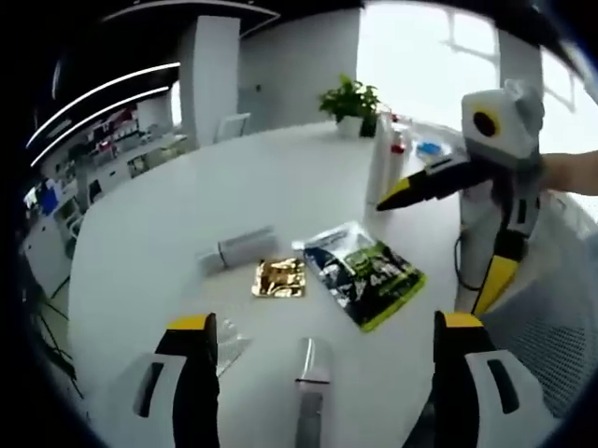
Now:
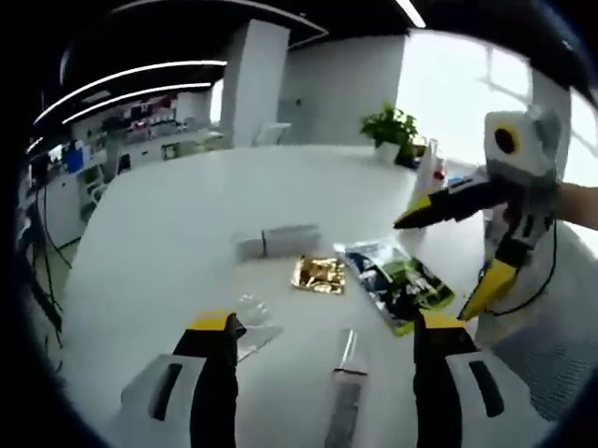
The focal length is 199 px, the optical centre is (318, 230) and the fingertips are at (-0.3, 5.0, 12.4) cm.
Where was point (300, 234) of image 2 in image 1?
[256, 240]
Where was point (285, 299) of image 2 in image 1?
[248, 310]
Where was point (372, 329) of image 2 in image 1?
[337, 329]
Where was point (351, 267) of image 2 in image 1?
[311, 265]
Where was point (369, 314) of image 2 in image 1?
[333, 313]
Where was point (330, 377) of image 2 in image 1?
[295, 386]
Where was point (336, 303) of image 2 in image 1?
[298, 307]
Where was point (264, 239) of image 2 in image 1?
[221, 253]
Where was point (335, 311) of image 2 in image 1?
[298, 315]
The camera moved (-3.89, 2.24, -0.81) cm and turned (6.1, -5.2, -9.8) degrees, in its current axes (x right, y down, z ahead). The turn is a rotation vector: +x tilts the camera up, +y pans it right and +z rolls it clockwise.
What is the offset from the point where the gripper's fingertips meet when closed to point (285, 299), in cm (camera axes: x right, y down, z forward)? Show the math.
Same point in image 1: (248, 310)
Lens distortion: too large to triangulate
Depth ~ 20.1 cm
Right of the camera ~ -3.6 cm
Down from the camera ~ 7.3 cm
Offset = (right, down, depth) - fingertips = (-3.6, 7.3, 20.1) - (-0.3, 5.0, 12.4) = (-3.3, 2.3, 7.7) cm
If I closed now, would that point be between the fingertips? no
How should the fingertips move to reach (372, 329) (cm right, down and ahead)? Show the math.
Same point in image 1: (337, 329)
Lens distortion: too large to triangulate
Depth ~ 17.9 cm
Right of the camera ~ 5.4 cm
Down from the camera ~ 10.0 cm
Offset = (right, down, depth) - fingertips = (5.4, 10.0, 17.9) - (-0.3, 5.0, 12.4) = (5.7, 5.0, 5.5) cm
If I closed now, would that point be between the fingertips? no
